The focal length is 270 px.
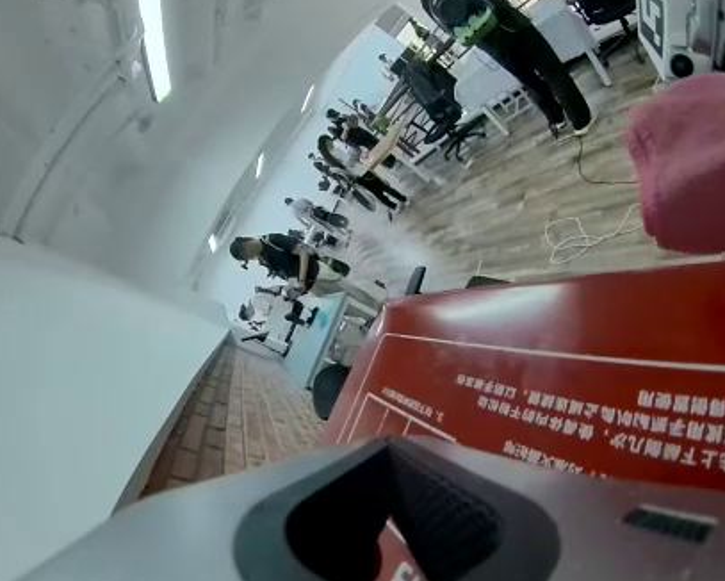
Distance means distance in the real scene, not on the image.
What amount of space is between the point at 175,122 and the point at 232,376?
9.120 ft

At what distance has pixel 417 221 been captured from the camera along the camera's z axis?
9.278 ft

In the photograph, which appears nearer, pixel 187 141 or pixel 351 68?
pixel 187 141

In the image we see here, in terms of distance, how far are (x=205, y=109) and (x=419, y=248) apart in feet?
9.175

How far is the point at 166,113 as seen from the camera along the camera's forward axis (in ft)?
7.359

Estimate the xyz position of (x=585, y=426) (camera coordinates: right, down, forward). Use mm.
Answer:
(64, 39, 57)

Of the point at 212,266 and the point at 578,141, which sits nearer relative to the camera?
the point at 578,141

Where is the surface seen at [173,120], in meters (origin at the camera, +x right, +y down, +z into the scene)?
(-2.027, -1.830, 2.316)

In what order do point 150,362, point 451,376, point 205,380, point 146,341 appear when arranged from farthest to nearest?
point 205,380
point 146,341
point 150,362
point 451,376

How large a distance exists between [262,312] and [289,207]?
1.705 m

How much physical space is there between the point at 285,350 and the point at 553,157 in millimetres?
3205

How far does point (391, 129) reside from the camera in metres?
3.153

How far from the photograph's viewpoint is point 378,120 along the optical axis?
10.709ft

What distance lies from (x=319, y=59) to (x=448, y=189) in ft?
7.967

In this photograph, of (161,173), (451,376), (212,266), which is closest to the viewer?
(451,376)

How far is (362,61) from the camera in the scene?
3.232 m

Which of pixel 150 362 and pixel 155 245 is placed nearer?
pixel 150 362

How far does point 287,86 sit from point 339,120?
903mm

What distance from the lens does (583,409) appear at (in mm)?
60

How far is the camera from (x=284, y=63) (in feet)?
8.859

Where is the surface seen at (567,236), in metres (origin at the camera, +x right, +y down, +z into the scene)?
(1.170, -0.329, 1.293)

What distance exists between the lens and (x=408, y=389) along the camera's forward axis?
0.133 m

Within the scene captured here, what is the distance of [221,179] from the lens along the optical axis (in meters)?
2.824
